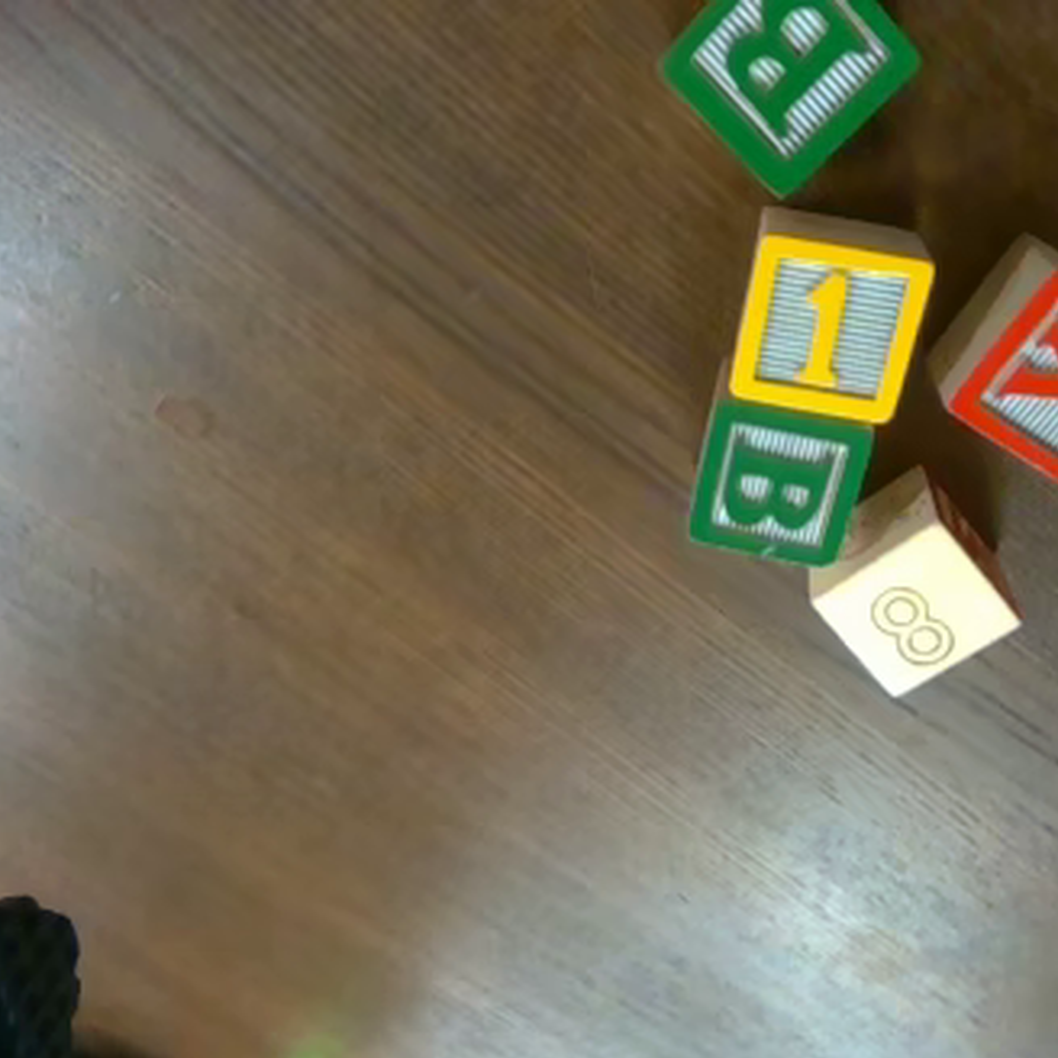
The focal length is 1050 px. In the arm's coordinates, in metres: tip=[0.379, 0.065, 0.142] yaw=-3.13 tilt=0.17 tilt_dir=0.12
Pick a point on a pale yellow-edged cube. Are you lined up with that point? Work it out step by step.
Pale yellow-edged cube: at (914, 591)
Going straight down, the gripper lands at: (690, 473)
Error right in the picture ≈ 0.045 m
Error up in the picture ≈ -0.022 m
Picture right, in the arm's axes = (cos(yaw), sin(yaw)) = (cos(-3.13), sin(-3.13)) = (-1.000, -0.012)
Picture up, in the arm's axes = (-sin(yaw), cos(yaw)) = (0.012, -1.000)
Move = error right * picture right + error up * picture up = 0.045 * (-1.000, -0.012) + (-0.022) * (0.012, -1.000) = (-0.045, 0.021) m
Target = tip + move = (0.379, 0.065) + (-0.045, 0.021) = (0.334, 0.086) m
Length of the move = sqrt((-0.045)^2 + 0.021^2) = 0.050 m
Lined up (within 0.02 m)? 0.050 >= 0.02, so no
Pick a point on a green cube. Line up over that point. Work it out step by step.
Green cube: at (785, 456)
Going straight down, the gripper lands at: (690, 473)
Error right in the picture ≈ 0.017 m
Error up in the picture ≈ 0.005 m
Picture right, in the arm's axes = (cos(yaw), sin(yaw)) = (cos(-3.13), sin(-3.13)) = (-1.000, -0.012)
Picture up, in the arm's axes = (-sin(yaw), cos(yaw)) = (0.012, -1.000)
Move = error right * picture right + error up * picture up = 0.017 * (-1.000, -0.012) + 0.005 * (0.012, -1.000) = (-0.017, -0.005) m
Target = tip + move = (0.379, 0.065) + (-0.017, -0.005) = (0.362, 0.060) m
Length of the move = sqrt((-0.017)^2 + (-0.005)^2) = 0.018 m
Lined up to begin with (within 0.02 m)? 0.018 < 0.02, so yes
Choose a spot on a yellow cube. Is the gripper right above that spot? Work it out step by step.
Yellow cube: at (840, 272)
Going straight down, the gripper lands at: (690, 473)
Error right in the picture ≈ 0.023 m
Error up in the picture ≈ 0.040 m
Picture right, in the arm's axes = (cos(yaw), sin(yaw)) = (cos(-3.13), sin(-3.13)) = (-1.000, -0.012)
Picture up, in the arm's axes = (-sin(yaw), cos(yaw)) = (0.012, -1.000)
Move = error right * picture right + error up * picture up = 0.023 * (-1.000, -0.012) + 0.040 * (0.012, -1.000) = (-0.023, -0.040) m
Target = tip + move = (0.379, 0.065) + (-0.023, -0.040) = (0.356, 0.025) m
Length of the move = sqrt((-0.023)^2 + (-0.040)^2) = 0.046 m
Lined up (within 0.02 m)? 0.046 >= 0.02, so no
